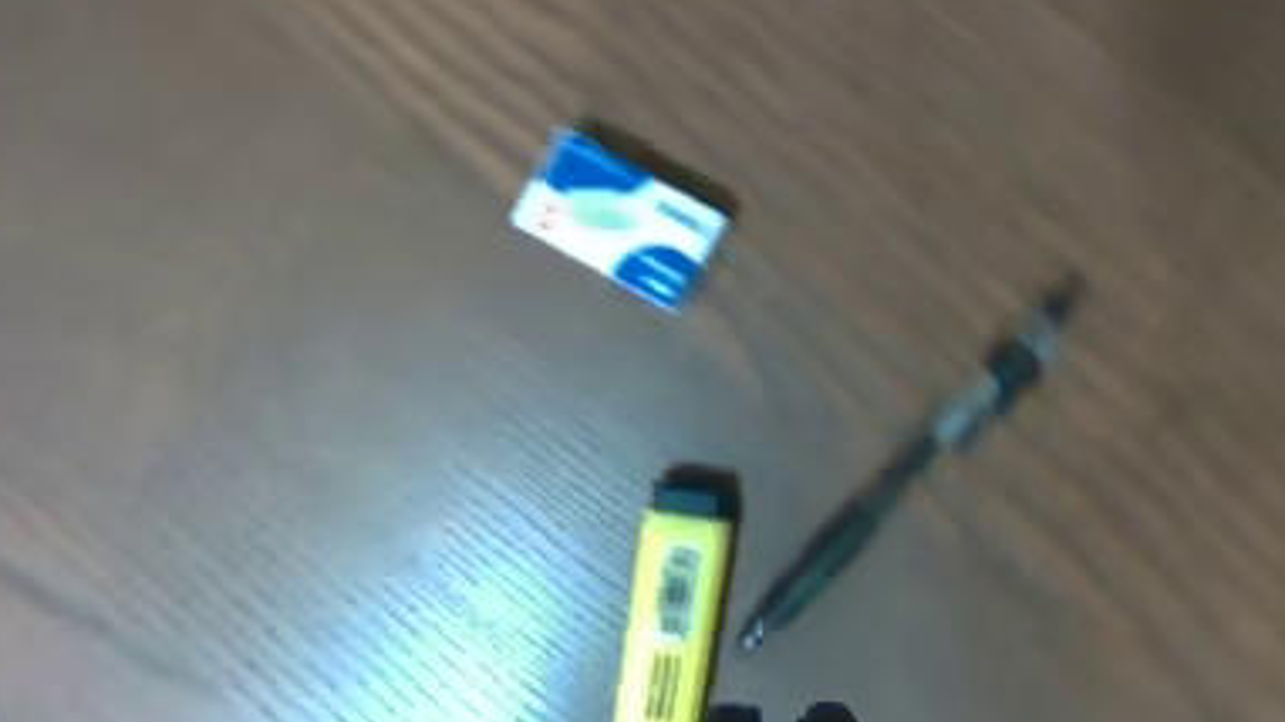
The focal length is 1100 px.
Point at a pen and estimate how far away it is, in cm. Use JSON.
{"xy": [1013, 369], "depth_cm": 32.1}
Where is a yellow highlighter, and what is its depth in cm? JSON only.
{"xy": [689, 524], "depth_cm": 31.7}
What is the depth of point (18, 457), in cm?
34.3
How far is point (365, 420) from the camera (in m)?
0.335
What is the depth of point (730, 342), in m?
0.326
